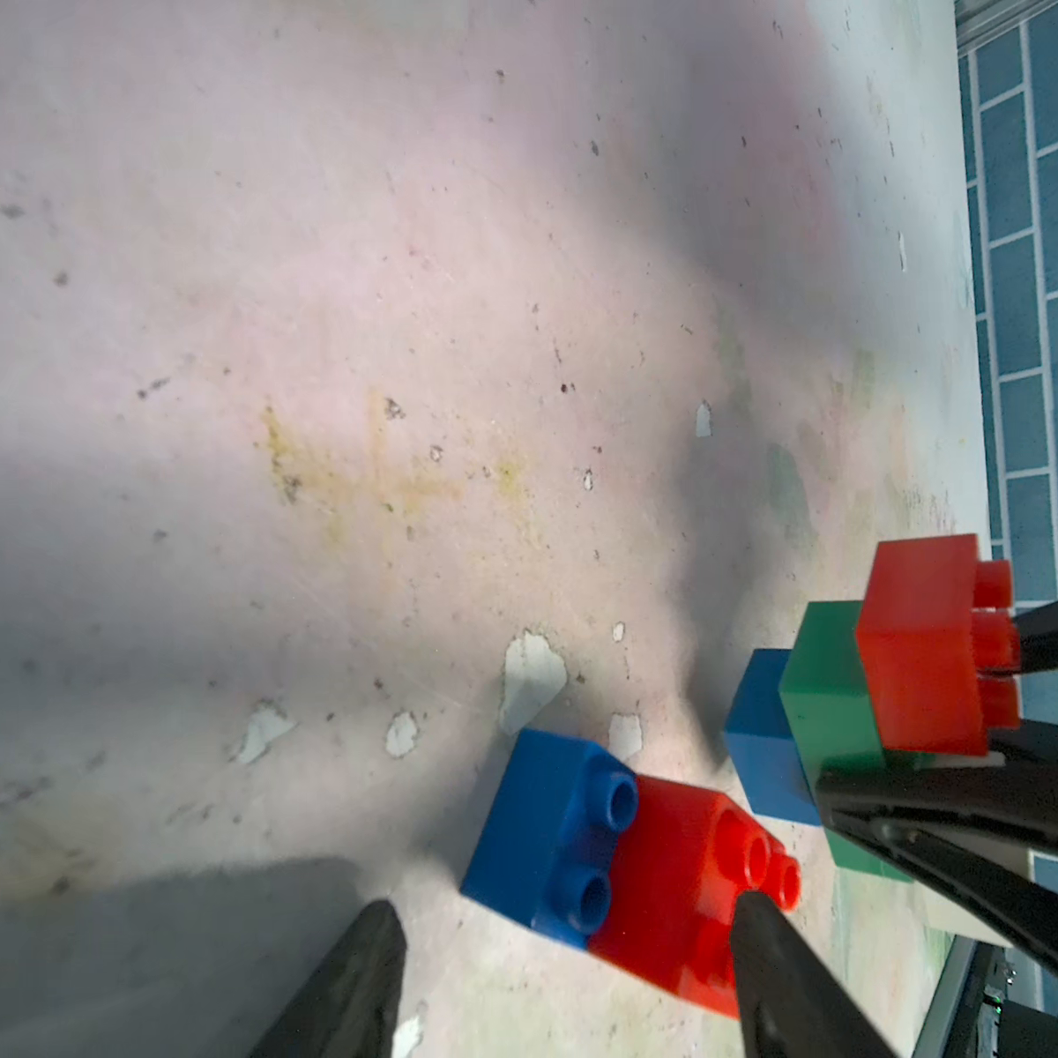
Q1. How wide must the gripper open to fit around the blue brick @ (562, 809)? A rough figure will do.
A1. 0.02 meters

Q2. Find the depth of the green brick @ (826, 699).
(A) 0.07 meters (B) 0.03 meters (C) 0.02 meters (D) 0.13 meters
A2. D

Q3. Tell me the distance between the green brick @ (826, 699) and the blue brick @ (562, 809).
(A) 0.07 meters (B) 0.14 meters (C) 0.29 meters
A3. A

